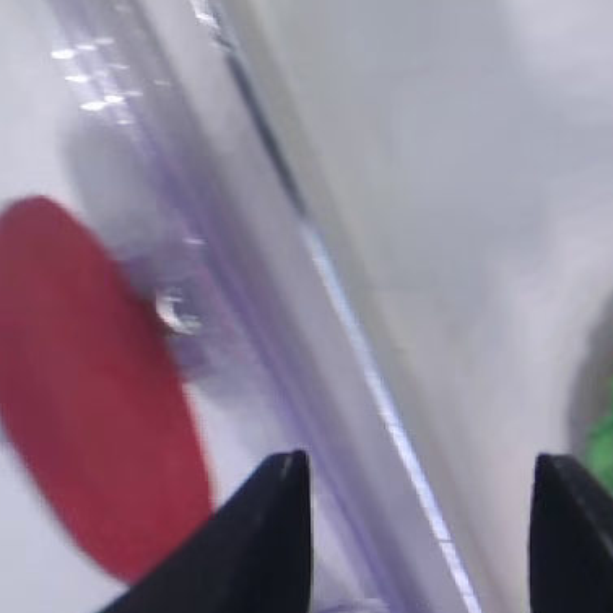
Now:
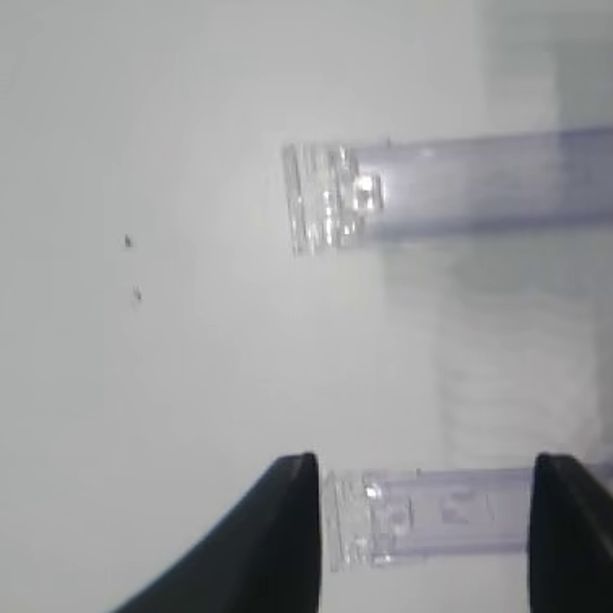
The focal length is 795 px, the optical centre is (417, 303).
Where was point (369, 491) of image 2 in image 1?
out of view
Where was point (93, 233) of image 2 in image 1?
out of view
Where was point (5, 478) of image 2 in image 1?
out of view
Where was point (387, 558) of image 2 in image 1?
out of view
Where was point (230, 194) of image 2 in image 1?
out of view
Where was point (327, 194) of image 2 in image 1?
out of view
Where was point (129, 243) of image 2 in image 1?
out of view
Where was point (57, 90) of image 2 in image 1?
out of view
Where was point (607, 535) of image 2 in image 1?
on the gripper
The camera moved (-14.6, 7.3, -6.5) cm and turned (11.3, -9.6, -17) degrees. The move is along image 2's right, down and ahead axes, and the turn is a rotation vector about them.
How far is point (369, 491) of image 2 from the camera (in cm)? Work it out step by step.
Same point in image 1: out of view, so can't triangulate
Depth ~ 30.8 cm
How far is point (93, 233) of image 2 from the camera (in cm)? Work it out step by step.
Same point in image 1: out of view, so can't triangulate
Depth ~ 29.3 cm
